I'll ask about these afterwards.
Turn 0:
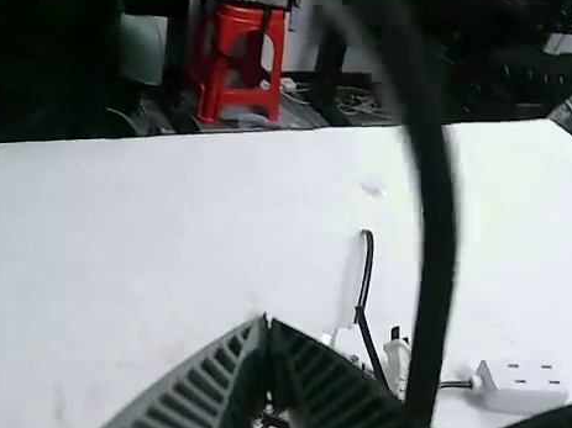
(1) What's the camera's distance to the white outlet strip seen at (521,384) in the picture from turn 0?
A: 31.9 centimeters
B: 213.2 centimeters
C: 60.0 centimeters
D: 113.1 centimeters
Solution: A: 31.9 centimeters
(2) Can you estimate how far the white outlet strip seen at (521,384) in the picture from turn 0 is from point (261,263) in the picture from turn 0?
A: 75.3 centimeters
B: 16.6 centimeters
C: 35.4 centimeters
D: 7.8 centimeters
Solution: B: 16.6 centimeters
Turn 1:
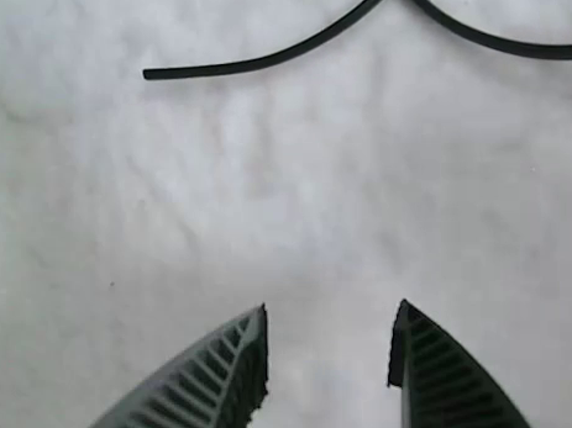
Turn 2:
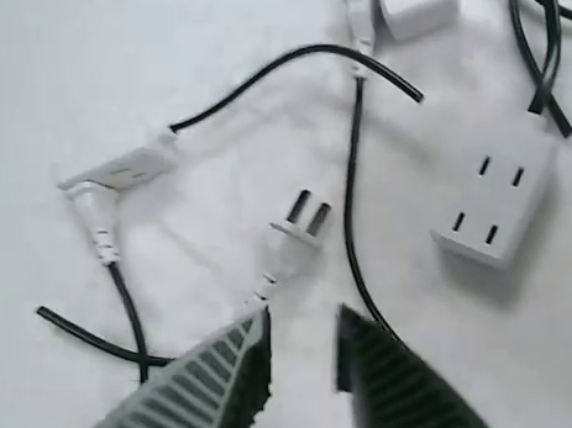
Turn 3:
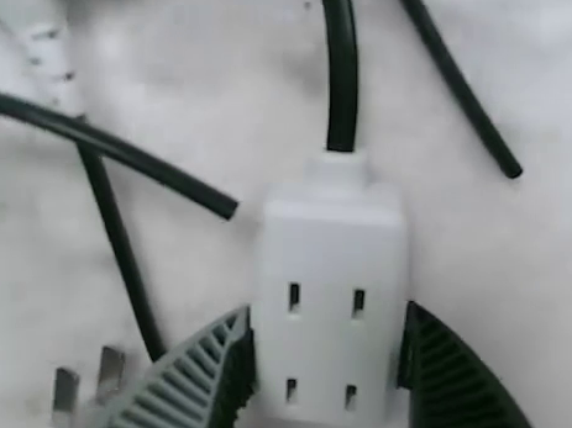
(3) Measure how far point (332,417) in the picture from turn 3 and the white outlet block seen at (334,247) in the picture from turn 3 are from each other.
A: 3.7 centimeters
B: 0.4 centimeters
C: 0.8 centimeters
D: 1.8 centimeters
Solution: A: 3.7 centimeters
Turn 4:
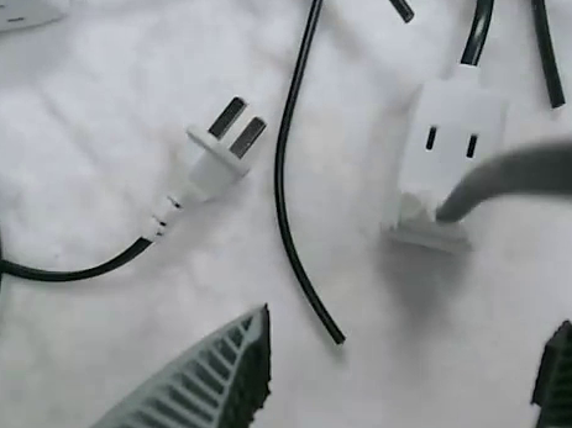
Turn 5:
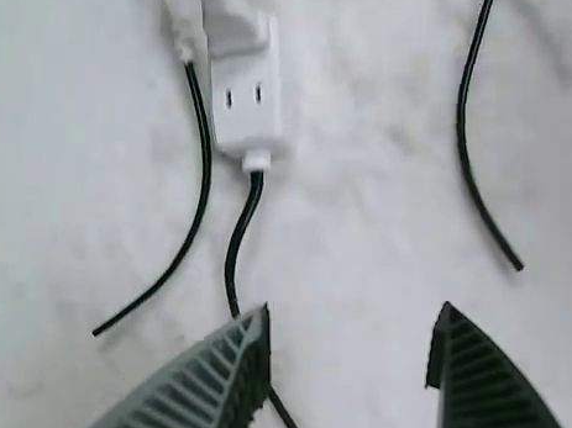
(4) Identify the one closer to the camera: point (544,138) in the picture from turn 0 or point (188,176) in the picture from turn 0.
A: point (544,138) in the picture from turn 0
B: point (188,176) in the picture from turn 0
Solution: B: point (188,176) in the picture from turn 0
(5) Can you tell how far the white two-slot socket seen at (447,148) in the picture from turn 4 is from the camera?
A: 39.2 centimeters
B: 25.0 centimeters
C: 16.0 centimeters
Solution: C: 16.0 centimeters
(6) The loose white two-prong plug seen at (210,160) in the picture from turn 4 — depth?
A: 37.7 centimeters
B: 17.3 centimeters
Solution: B: 17.3 centimeters
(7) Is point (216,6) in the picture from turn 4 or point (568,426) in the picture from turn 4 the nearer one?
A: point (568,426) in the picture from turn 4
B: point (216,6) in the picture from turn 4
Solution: A: point (568,426) in the picture from turn 4
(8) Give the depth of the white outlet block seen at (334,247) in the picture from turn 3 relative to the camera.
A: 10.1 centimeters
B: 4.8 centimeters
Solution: A: 10.1 centimeters
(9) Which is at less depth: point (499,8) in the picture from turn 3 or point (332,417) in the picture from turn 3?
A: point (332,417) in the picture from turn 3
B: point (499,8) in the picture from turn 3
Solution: B: point (499,8) in the picture from turn 3
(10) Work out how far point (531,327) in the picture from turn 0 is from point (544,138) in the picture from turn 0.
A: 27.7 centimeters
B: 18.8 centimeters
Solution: A: 27.7 centimeters
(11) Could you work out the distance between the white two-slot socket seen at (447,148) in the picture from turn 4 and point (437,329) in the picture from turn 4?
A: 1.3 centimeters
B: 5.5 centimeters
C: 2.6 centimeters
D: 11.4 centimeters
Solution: B: 5.5 centimeters
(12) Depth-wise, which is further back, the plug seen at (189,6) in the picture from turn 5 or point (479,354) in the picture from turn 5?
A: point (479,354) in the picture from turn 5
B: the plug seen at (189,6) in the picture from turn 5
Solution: B: the plug seen at (189,6) in the picture from turn 5
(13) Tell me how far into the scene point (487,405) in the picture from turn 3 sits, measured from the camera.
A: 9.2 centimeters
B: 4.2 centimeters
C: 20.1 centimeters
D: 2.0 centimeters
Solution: A: 9.2 centimeters
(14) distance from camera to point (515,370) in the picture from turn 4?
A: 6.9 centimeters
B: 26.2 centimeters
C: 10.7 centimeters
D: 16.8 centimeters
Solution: D: 16.8 centimeters
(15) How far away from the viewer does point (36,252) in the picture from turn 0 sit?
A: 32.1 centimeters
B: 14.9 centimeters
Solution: A: 32.1 centimeters
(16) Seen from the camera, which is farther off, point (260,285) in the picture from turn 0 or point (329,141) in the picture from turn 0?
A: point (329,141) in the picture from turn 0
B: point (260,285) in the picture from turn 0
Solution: A: point (329,141) in the picture from turn 0
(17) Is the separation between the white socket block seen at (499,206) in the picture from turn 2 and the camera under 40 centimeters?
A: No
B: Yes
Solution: B: Yes
